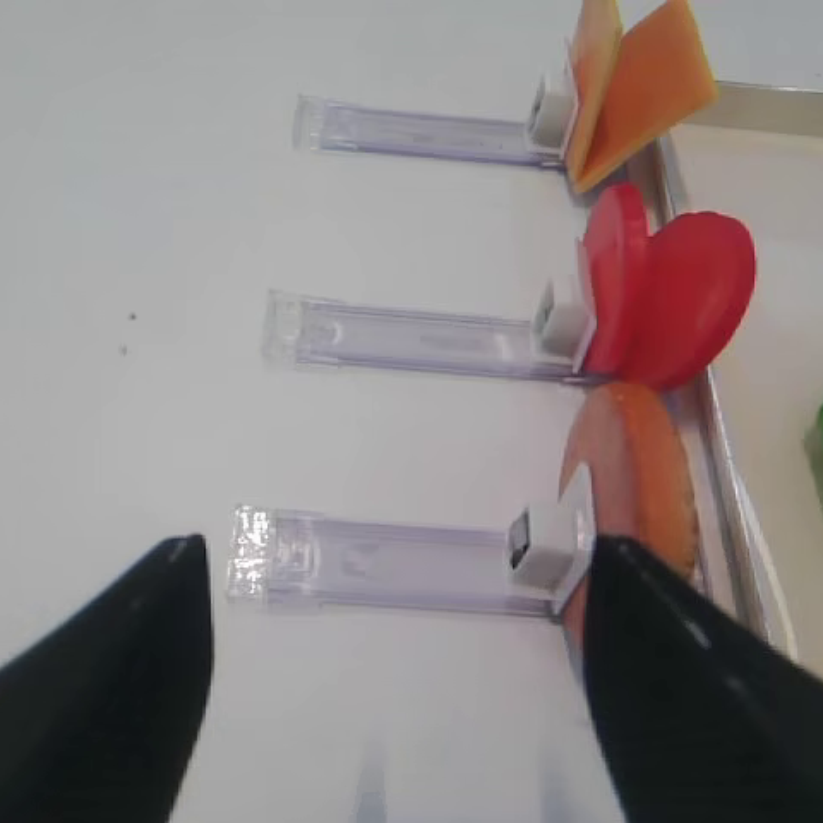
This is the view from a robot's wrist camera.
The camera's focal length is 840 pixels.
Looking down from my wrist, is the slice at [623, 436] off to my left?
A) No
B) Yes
A
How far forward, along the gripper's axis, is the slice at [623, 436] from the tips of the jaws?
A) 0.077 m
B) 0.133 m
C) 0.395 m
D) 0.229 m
B
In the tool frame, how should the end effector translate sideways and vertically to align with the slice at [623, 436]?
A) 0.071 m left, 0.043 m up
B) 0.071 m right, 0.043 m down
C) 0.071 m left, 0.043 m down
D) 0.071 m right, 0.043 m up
B
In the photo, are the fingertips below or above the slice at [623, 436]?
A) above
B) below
B
